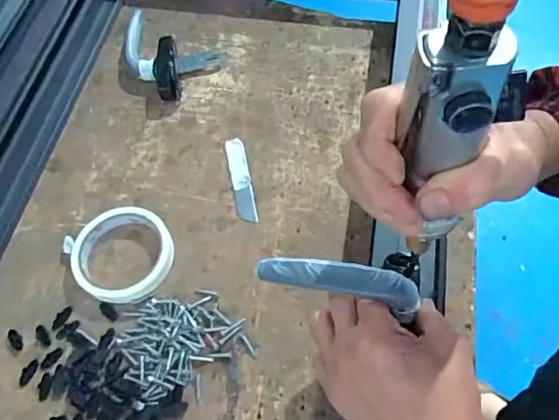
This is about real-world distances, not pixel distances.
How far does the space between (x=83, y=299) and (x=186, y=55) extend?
12.63 inches

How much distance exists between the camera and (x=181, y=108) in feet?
1.937

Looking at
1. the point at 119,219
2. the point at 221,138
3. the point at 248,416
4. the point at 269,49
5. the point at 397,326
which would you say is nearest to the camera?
the point at 397,326

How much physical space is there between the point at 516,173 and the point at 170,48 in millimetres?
469

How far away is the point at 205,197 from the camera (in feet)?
1.742

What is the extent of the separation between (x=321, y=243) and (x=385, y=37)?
0.960 feet

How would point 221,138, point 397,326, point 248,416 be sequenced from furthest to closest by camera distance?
point 221,138 → point 248,416 → point 397,326

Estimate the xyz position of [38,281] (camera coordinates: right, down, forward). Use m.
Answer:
(-0.233, 0.069, 0.494)

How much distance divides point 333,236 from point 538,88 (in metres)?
0.225

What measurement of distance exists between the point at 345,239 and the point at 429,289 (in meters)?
0.100

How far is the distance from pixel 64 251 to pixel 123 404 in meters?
0.163

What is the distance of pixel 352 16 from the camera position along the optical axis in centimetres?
67.2

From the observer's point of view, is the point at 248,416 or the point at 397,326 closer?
the point at 397,326

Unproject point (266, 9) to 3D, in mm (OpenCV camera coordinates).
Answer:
(-17, -259, 660)

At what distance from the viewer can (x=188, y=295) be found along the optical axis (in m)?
0.479

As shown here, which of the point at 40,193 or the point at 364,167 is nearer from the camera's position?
the point at 364,167

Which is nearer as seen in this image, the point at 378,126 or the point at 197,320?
the point at 378,126

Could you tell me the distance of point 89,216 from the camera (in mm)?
528

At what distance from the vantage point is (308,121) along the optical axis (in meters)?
0.572

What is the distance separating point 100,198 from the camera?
537mm

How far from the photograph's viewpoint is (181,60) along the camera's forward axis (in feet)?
2.034

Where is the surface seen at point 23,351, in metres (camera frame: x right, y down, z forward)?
(-0.232, 0.128, 0.460)

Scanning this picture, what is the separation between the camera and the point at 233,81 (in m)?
0.608
